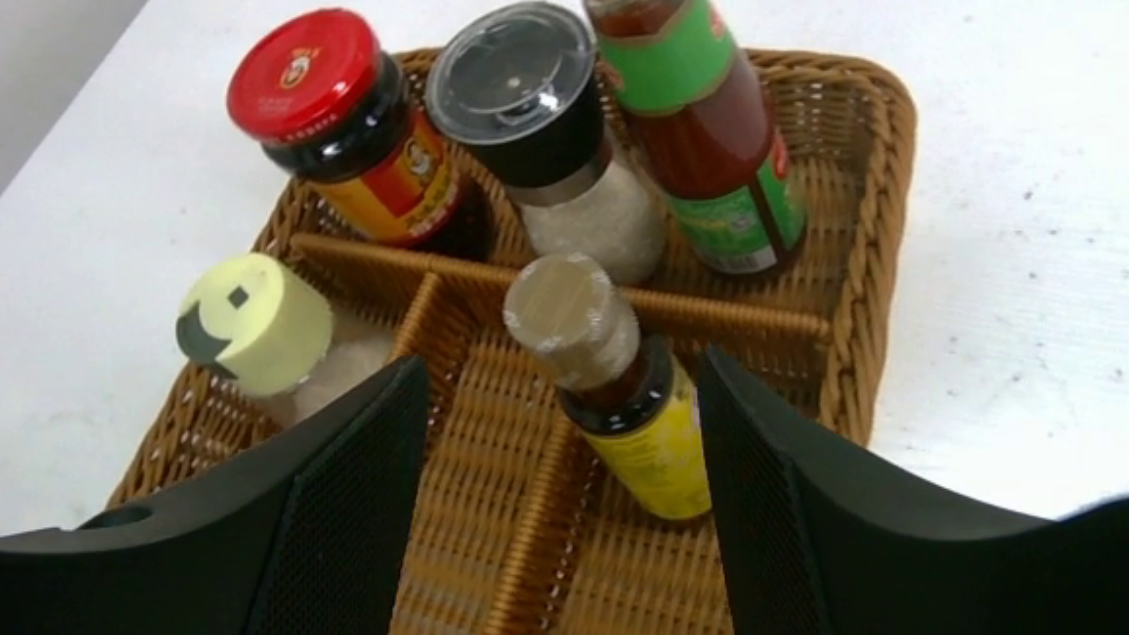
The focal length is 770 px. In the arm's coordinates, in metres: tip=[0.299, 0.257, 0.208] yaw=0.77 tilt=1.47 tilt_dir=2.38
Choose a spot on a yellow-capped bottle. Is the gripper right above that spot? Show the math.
Yellow-capped bottle: pixel (626, 389)
Going straight down, the gripper lands at: (728, 574)
Error right in the image ≈ -0.004 m
Error up in the image ≈ 0.023 m
Image right, in the arm's axes = (cos(yaw), sin(yaw)) = (cos(0.77), sin(0.77)) = (0.718, 0.696)
Image up, in the arm's axes = (-sin(yaw), cos(yaw)) = (-0.696, 0.718)
Move = error right · image right + error up · image up = -0.004 · (0.718, 0.696) + 0.023 · (-0.696, 0.718) = (-0.019, 0.014) m
New position = tip + move = (0.299, 0.257) + (-0.019, 0.014) = (0.280, 0.271) m
Length of the move = √((-0.019)² + 0.014²) = 0.024 m
Lined up (within 0.02 m)? 0.024 ≥ 0.02, so no
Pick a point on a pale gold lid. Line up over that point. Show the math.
Pale gold lid: pixel (565, 311)
Going straight down, the gripper lands at: (728, 574)
Error right in the image ≈ -0.009 m
Error up in the image ≈ 0.030 m
Image right, in the arm's axes = (cos(yaw), sin(yaw)) = (cos(0.77), sin(0.77)) = (0.718, 0.696)
Image up, in the arm's axes = (-sin(yaw), cos(yaw)) = (-0.696, 0.718)
Move = error right · image right + error up · image up = -0.009 · (0.718, 0.696) + 0.030 · (-0.696, 0.718) = (-0.027, 0.015) m
New position = tip + move = (0.299, 0.257) + (-0.027, 0.015) = (0.272, 0.272) m
Length of the move = √((-0.027)² + 0.015²) = 0.031 m
Lined up to begin with (within 0.02 m)? 0.031 ≥ 0.02, so no
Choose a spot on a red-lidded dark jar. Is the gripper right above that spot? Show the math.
Red-lidded dark jar: pixel (317, 94)
Going straight down, the gripper lands at: (728, 574)
Error right in the image ≈ -0.113 m
Error up in the image ≈ 0.150 m
Image right, in the arm's axes = (cos(yaw), sin(yaw)) = (cos(0.77), sin(0.77)) = (0.718, 0.696)
Image up, in the arm's axes = (-sin(yaw), cos(yaw)) = (-0.696, 0.718)
Move = error right · image right + error up · image up = -0.113 · (0.718, 0.696) + 0.150 · (-0.696, 0.718) = (-0.186, 0.029) m
New position = tip + move = (0.299, 0.257) + (-0.186, 0.029) = (0.113, 0.286) m
Length of the move = √((-0.186)² + 0.029²) = 0.188 m
Lined up (within 0.02 m)? 0.188 ≥ 0.02, so no
